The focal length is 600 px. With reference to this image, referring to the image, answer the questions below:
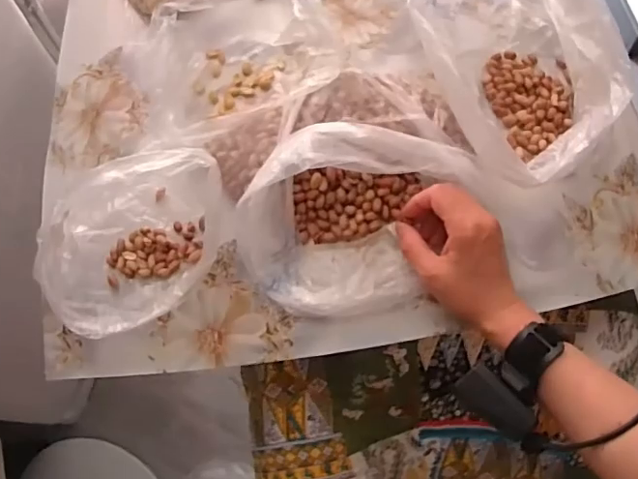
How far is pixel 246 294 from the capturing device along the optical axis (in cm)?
51.1

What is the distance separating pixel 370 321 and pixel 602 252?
221 millimetres

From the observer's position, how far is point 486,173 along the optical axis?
1.628 feet

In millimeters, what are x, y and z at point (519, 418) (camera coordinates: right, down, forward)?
(149, 141, 424)

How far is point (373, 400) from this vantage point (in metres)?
0.564

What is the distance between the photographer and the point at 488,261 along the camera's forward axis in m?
0.452

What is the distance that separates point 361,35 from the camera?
586mm

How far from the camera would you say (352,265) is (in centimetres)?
50.5

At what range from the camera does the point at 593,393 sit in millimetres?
397

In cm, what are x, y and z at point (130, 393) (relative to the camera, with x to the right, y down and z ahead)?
(-34.5, 28.7, 102.5)

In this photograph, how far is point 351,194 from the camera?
517 mm

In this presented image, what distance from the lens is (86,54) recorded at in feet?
2.008

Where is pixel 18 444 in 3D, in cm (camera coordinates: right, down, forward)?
(-53.7, 38.0, 92.1)
